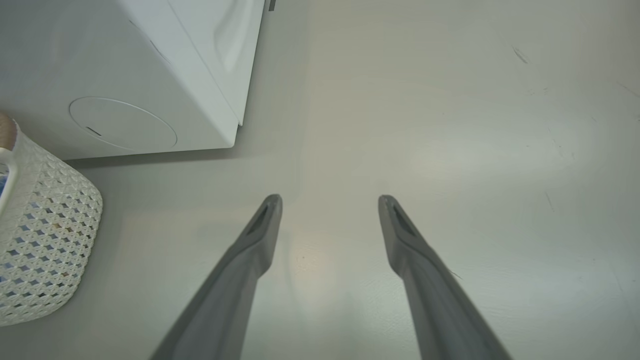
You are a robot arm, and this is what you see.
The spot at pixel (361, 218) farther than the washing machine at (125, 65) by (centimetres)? 11.1 cm
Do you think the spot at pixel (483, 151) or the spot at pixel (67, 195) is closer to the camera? The spot at pixel (67, 195)
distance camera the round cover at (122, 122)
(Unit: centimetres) 29.2 cm
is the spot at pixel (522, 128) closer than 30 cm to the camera Nope
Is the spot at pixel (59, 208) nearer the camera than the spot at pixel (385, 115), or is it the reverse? The spot at pixel (59, 208)
